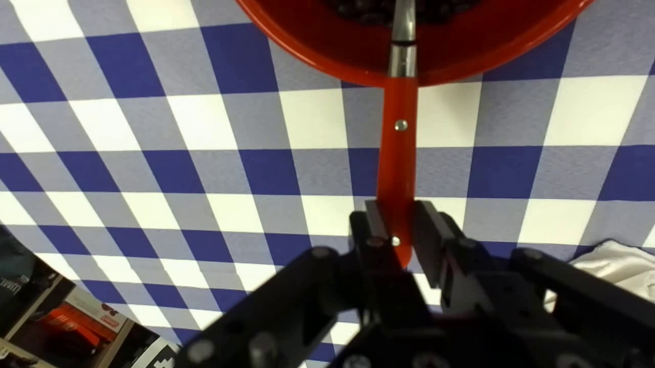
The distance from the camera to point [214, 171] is 29.7 centimetres.
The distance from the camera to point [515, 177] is 25.3 centimetres.
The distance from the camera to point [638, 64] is 19.8 centimetres.
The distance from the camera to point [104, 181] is 32.6 centimetres.
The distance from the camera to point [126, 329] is 181.4 centimetres.
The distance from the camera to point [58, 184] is 34.0 centimetres.
